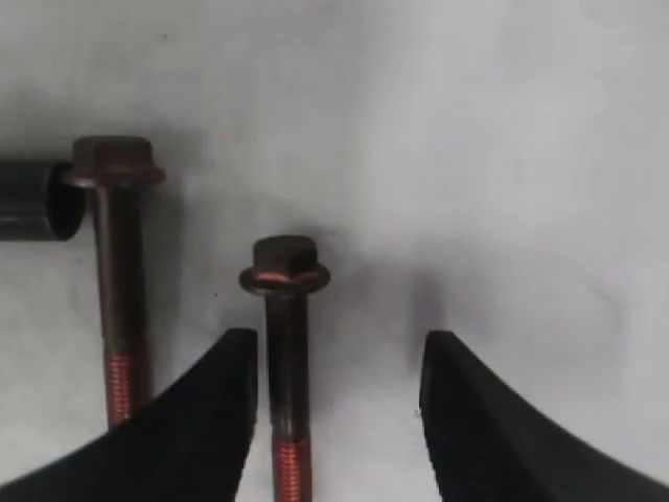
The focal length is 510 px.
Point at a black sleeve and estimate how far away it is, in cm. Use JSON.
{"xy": [30, 200], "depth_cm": 10.9}
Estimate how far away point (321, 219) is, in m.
0.13
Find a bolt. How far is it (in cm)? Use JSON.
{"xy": [284, 335], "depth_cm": 11.6}
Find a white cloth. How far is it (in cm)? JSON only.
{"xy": [502, 157], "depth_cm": 12.9}
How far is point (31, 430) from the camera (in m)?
0.13
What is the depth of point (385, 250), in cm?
13.1
